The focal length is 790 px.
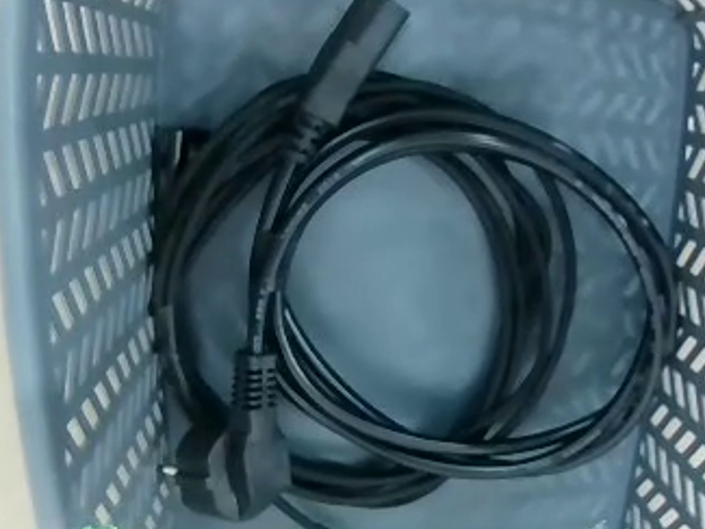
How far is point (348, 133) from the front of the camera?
0.900 ft

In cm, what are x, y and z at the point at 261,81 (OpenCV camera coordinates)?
(-3.5, -6.8, 28.8)

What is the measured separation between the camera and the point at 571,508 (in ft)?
1.098

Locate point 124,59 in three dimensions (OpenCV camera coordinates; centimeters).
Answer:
(-7.5, -6.7, 24.5)

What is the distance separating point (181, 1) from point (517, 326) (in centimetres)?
18.0

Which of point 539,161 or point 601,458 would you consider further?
point 601,458

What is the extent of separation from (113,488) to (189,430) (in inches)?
2.41

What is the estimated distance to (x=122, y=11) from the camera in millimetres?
234

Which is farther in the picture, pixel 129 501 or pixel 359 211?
pixel 359 211

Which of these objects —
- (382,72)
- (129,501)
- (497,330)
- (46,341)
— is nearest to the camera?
(46,341)

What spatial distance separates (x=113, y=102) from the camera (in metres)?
0.237

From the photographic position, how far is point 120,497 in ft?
0.816

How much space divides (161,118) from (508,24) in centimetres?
13.4

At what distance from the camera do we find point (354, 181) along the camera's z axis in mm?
299

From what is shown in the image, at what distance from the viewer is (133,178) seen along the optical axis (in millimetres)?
266

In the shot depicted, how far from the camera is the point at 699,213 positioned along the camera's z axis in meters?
0.277

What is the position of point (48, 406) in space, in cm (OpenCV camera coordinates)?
(-7.8, 3.5, 18.8)

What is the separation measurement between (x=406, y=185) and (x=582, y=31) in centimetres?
9.0

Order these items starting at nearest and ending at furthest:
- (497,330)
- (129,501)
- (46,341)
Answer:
(46,341) < (129,501) < (497,330)

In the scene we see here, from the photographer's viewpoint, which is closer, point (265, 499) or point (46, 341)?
point (46, 341)

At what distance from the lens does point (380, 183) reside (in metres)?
0.300

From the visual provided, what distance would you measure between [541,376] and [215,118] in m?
0.161

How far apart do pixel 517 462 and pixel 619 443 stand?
2.25 inches
